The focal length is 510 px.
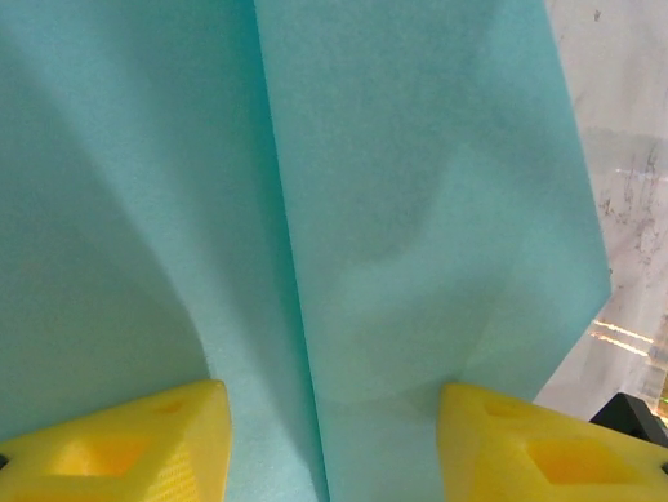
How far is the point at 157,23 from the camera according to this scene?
0.220ft

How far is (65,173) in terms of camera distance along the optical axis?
2.52 inches

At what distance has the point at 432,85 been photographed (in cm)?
7.7

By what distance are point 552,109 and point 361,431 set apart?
0.238 ft

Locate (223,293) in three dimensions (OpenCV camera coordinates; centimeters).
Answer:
(-1.9, 0.7, 8.7)

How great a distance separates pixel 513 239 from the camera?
8.7 centimetres

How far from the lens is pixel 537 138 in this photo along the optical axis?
0.267ft

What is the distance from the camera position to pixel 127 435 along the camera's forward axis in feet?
0.228

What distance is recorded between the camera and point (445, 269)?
0.089 m

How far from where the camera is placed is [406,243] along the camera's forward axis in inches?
3.41

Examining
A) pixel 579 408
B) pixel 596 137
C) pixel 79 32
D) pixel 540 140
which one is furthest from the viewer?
pixel 579 408

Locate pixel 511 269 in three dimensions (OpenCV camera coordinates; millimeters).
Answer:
(31, 3, 89)

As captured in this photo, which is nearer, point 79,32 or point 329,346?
point 79,32

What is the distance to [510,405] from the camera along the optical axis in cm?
7.9

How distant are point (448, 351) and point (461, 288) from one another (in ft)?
0.044

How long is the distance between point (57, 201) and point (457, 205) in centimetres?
6.0

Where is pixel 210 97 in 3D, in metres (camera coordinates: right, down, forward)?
(-0.018, -0.023, 0.075)

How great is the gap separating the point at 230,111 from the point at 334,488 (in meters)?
0.091

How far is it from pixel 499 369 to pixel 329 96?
6.0 centimetres

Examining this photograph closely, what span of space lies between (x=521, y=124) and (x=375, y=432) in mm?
67

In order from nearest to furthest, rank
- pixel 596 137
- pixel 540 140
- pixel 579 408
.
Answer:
pixel 540 140, pixel 596 137, pixel 579 408

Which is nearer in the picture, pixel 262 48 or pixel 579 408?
pixel 262 48
